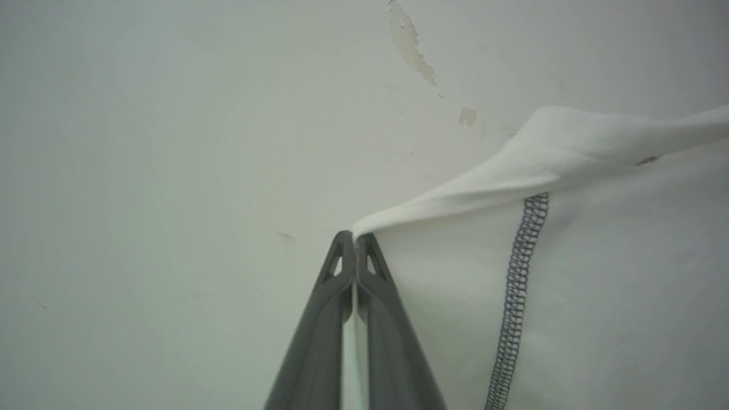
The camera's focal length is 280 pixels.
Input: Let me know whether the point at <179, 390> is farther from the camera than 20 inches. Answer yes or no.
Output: No
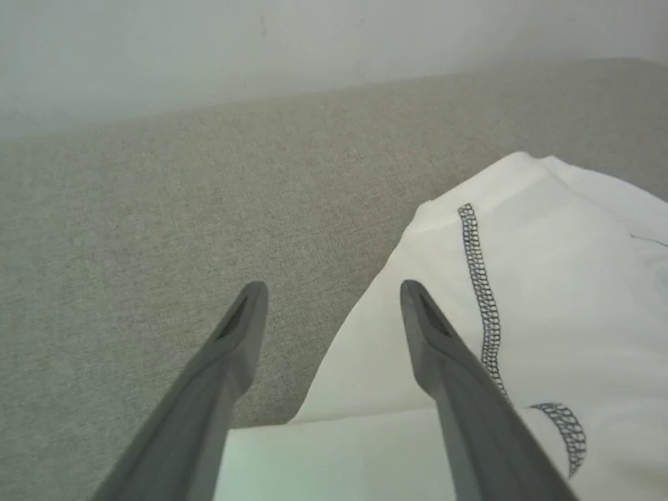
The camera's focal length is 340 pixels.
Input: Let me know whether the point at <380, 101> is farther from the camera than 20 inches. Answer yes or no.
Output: No
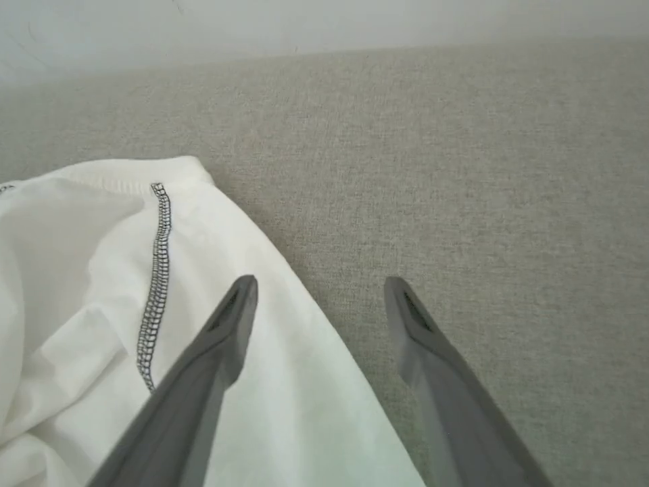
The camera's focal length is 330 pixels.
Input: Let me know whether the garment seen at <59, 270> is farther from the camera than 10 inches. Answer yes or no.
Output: No
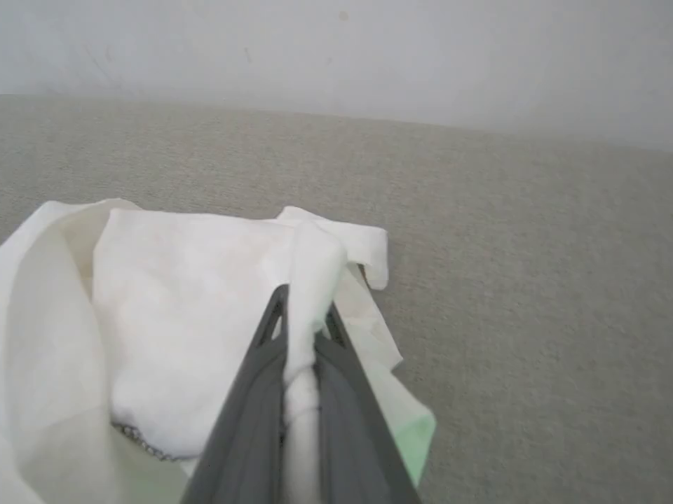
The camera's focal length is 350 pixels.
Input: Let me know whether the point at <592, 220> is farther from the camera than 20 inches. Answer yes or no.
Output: No
